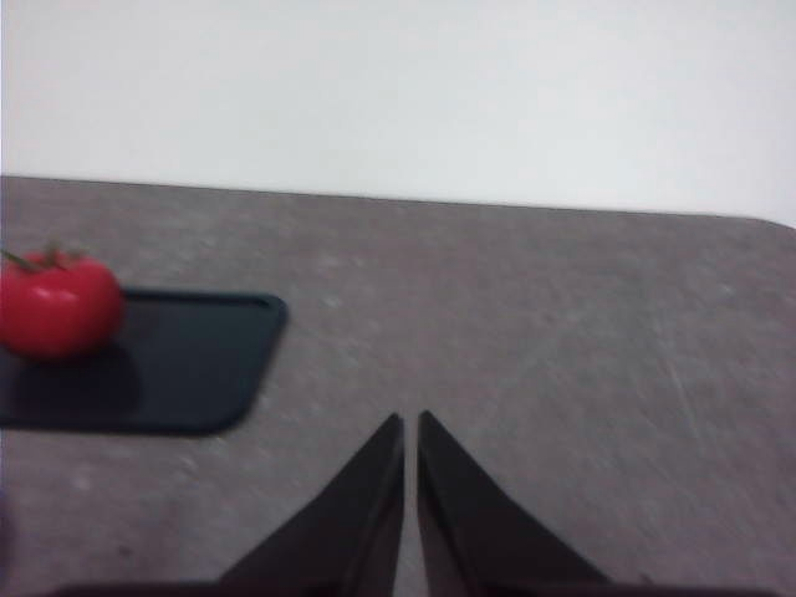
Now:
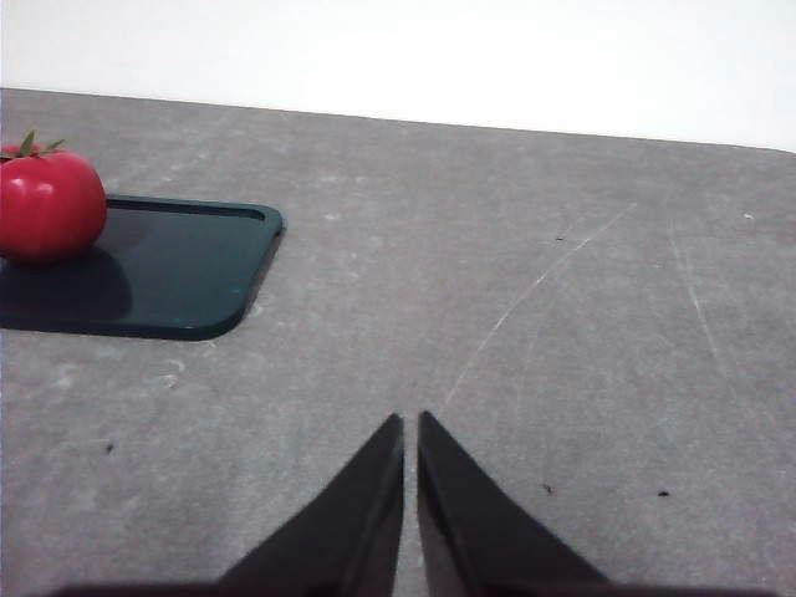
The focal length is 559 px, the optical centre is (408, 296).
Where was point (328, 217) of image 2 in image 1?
[330, 303]
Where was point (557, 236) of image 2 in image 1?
[546, 316]
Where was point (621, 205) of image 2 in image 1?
[605, 281]
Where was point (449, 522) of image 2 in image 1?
on the gripper
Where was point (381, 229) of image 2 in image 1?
[378, 314]
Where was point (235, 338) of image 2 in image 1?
[242, 434]
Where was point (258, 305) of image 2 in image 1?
[263, 398]
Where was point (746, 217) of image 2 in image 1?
[725, 290]
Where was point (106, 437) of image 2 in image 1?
[123, 541]
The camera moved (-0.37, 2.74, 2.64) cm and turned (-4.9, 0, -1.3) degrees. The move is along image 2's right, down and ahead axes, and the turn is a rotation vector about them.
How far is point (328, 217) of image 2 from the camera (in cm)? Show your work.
Same point in image 1: (330, 303)
Lens distortion: small
With the camera's turn undone = (330, 303) rotated by (4.9, 0, 1.3) degrees = (330, 253)
Shift in y = 253 − 217 = 36 px
Pixels from centre = 253 − 296 = -43 px
Depth = (focal length × move down − pixels from centre × move ahead) ÷ shift = (559 × 2.74 − (-43) × 2.64) ÷ 36 = (1531.66 − (-113.52)) ÷ 36 = 1645.18 ÷ 36 = 45.7 cm
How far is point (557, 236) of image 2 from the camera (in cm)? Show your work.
Same point in image 1: (546, 316)
Lens distortion: small
With the camera's turn undone = (546, 316) rotated by (4.9, 0, 1.3) degrees = (546, 271)
Shift in y = 271 − 236 = 35 px
Pixels from centre = 271 − 296 = -25 px
Depth = (focal length × move down − pixels from centre × move ahead) ÷ shift = (559 × 2.74 − (-25) × 2.64) ÷ 35 = (1531.66 − (-66)) ÷ 35 = 1597.66 ÷ 35 = 45.6 cm
